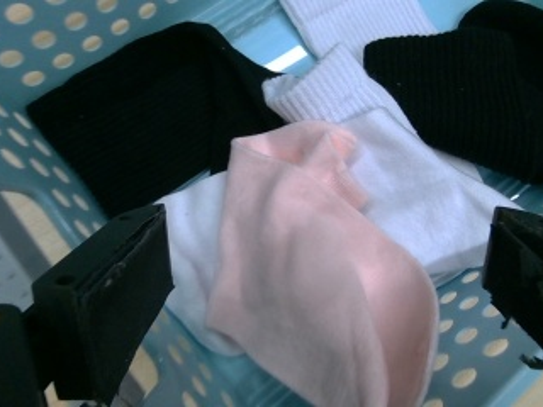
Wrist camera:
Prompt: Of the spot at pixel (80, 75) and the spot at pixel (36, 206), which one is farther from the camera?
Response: The spot at pixel (80, 75).

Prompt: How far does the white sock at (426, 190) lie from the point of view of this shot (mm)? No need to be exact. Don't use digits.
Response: One hundred fifty-eight millimetres.

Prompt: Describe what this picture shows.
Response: A gripper's black fingers are above a light blue perforated basket holding pink, white and black socks or similar pieces of clothing.

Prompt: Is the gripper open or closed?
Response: The gripper is open, with its fingers spread apart.

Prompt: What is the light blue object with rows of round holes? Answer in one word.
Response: Basket

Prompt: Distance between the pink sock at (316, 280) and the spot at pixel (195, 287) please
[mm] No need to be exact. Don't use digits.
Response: Sixty-one millimetres.

